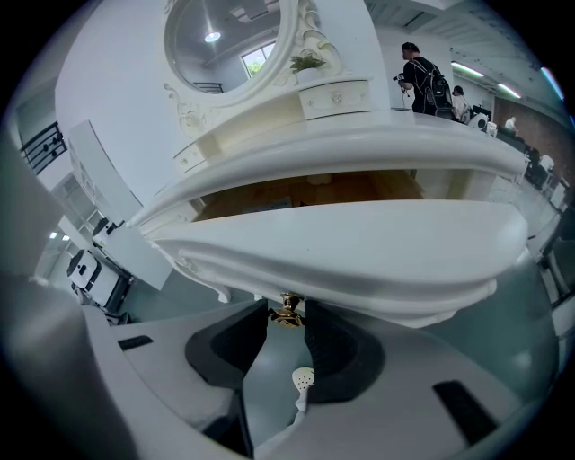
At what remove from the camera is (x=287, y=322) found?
0.10m

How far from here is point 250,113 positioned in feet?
1.03

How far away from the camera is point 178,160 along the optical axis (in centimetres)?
41.7

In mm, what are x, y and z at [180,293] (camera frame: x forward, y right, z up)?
(1019, -1007, -566)

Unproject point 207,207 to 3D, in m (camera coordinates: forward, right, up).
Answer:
(0.224, -0.146, 0.046)

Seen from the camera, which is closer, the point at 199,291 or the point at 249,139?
the point at 249,139

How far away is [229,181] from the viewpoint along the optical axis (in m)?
0.13

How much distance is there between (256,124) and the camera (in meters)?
0.38

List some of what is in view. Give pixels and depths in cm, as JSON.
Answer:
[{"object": "small brass knob", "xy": [287, 305], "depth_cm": 10.3}]

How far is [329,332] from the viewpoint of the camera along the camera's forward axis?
2.83 inches

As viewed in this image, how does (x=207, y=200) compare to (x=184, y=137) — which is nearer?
(x=207, y=200)

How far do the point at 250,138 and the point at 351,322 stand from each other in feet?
1.77

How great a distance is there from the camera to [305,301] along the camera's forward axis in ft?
0.34

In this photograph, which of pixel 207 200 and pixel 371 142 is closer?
pixel 371 142

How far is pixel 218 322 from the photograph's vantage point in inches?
2.46

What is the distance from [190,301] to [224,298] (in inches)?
18.19

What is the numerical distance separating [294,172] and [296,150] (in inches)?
0.72

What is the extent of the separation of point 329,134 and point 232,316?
13.3cm
